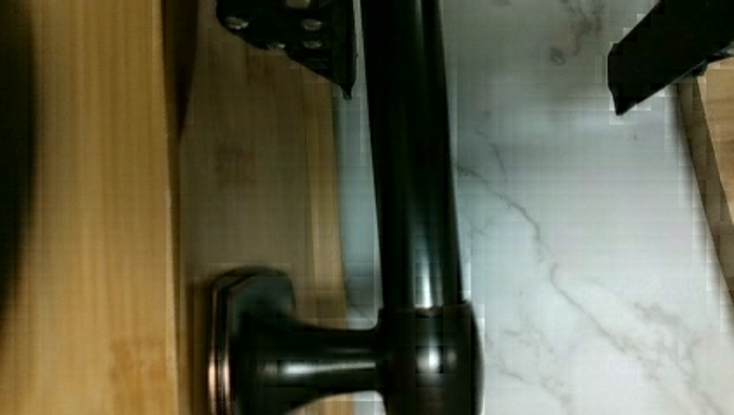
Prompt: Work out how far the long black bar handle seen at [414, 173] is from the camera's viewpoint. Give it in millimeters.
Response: 137 mm

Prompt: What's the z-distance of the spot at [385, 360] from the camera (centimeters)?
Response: 14 cm

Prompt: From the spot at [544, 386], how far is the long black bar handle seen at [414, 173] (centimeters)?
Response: 12 cm

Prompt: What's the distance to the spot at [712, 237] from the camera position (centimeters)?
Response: 20 cm

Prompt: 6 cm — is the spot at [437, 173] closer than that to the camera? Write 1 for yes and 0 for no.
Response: 0

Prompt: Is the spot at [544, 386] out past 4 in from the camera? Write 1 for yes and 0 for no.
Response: 1

